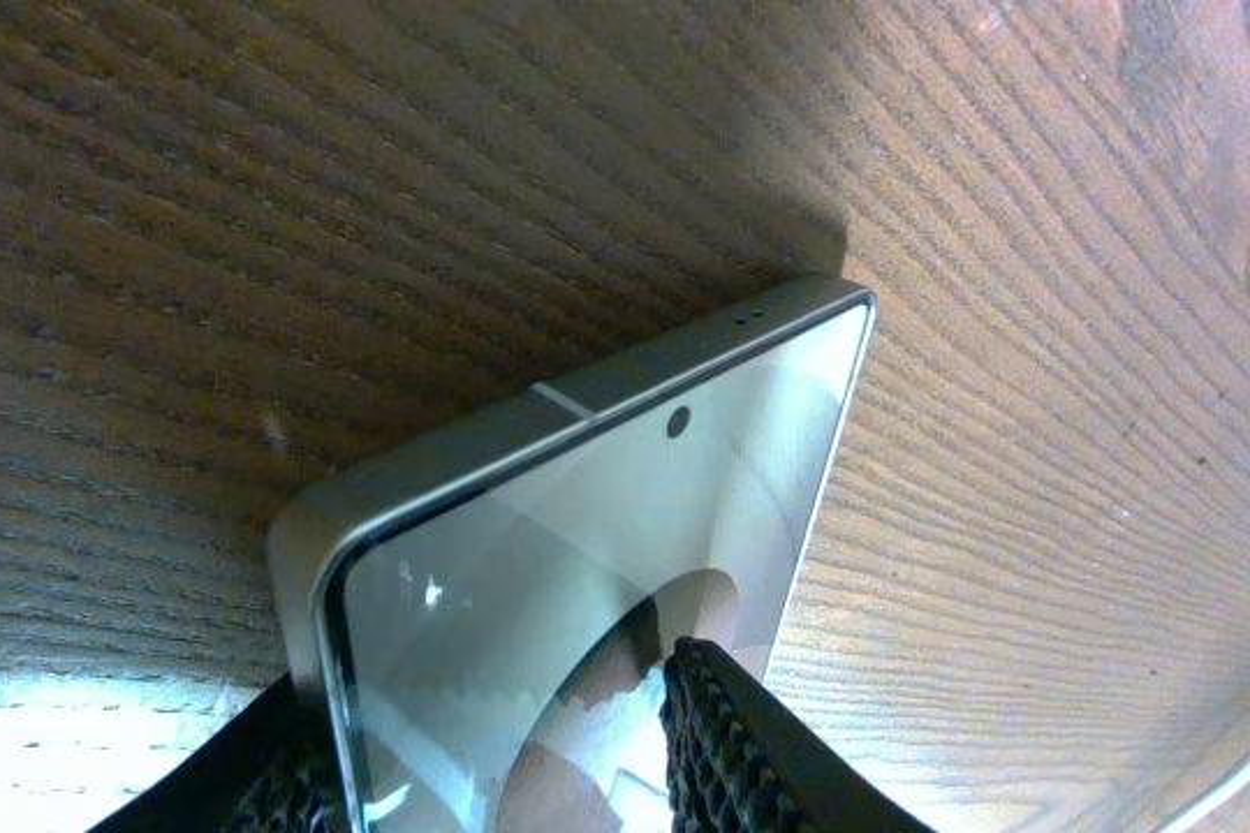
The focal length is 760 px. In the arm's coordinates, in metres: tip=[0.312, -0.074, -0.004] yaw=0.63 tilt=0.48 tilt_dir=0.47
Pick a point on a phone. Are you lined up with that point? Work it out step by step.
Phone: at (572, 531)
Going straight down, the gripper lands at: (507, 684)
Error right in the picture ≈ 0.005 m
Error up in the picture ≈ 0.027 m
Picture right, in the arm's axes = (cos(yaw), sin(yaw)) = (cos(0.63), sin(0.63)) = (0.808, 0.589)
Picture up, in the arm's axes = (-sin(yaw), cos(yaw)) = (-0.589, 0.808)
Move = error right × picture right + error up × picture up = 0.005 × (0.808, 0.589) + 0.027 × (-0.589, 0.808) = (-0.012, 0.025) m
Goal = tip + move = (0.312, -0.074) + (-0.012, 0.025) = (0.300, -0.049) m
Distance to move = √((-0.012)² + 0.025²) = 0.028 m
Lined up (within 0.02 m)? 0.028 ≥ 0.02, so no
